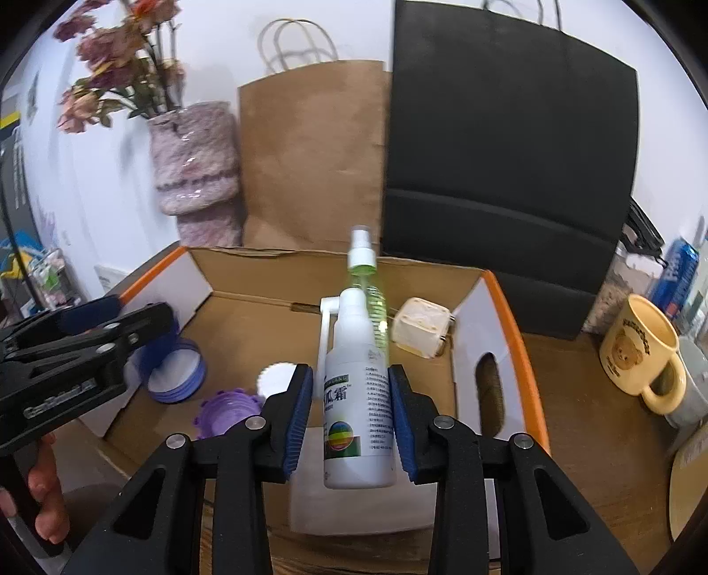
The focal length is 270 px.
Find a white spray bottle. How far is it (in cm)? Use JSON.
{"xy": [355, 378], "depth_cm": 9.9}
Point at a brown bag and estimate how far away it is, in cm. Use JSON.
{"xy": [310, 122], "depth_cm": 25.1}
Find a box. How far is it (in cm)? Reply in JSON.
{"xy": [259, 318], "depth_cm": 27.4}
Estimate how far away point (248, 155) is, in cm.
30.7
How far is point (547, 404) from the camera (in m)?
0.181
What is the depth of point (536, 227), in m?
0.199
